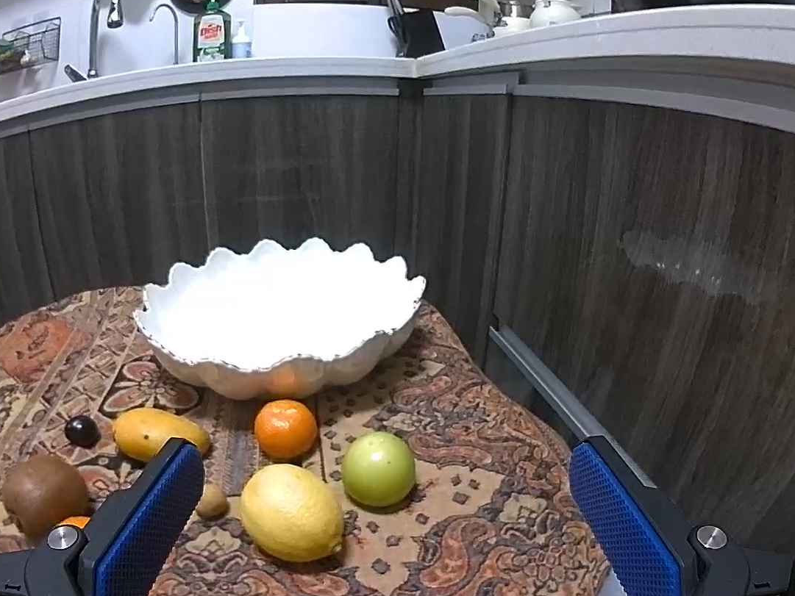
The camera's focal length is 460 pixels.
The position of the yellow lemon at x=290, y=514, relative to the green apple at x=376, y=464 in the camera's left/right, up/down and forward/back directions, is 0.044 m left, 0.013 m down and 0.047 m back.
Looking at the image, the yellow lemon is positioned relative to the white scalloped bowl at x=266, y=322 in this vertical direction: down.
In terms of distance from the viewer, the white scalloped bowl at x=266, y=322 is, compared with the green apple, farther.
